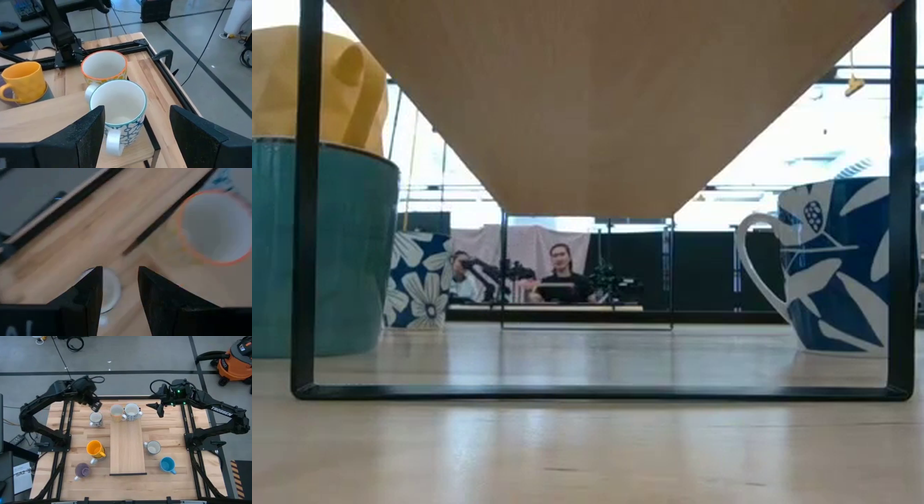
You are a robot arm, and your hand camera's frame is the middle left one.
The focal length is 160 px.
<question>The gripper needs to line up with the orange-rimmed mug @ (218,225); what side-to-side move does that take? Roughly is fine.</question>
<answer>11 cm to the right</answer>
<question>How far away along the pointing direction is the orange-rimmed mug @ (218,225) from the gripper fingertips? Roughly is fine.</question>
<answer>approx. 8 cm</answer>
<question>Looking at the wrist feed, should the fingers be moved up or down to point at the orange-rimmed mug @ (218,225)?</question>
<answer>up</answer>
